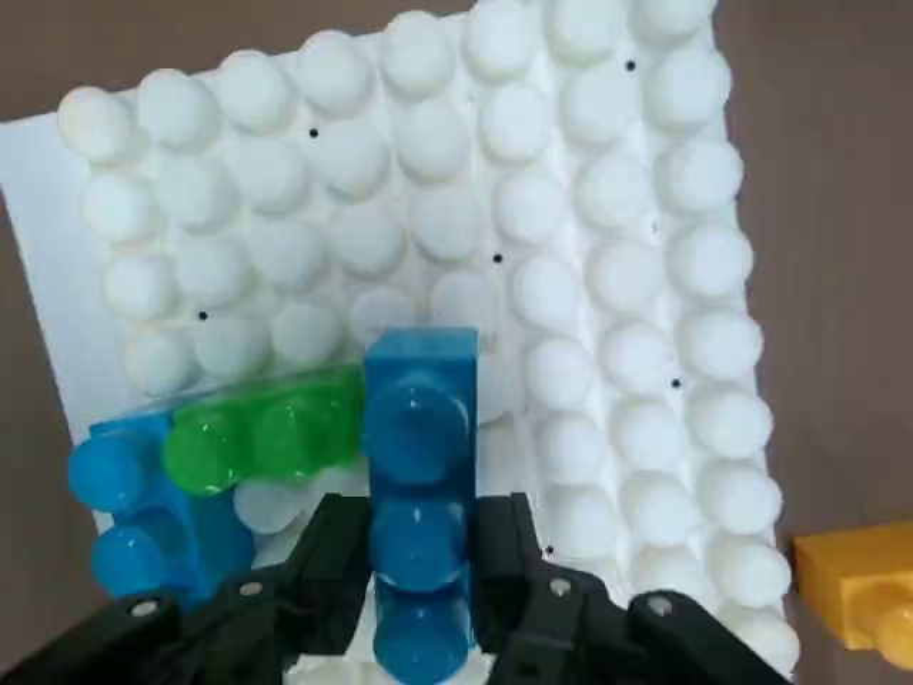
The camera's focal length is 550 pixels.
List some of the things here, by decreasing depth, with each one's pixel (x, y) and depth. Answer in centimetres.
- orange toy block: [859, 582], 21.8 cm
- white bumpy board: [558, 181], 20.3 cm
- green toy block: [300, 427], 18.0 cm

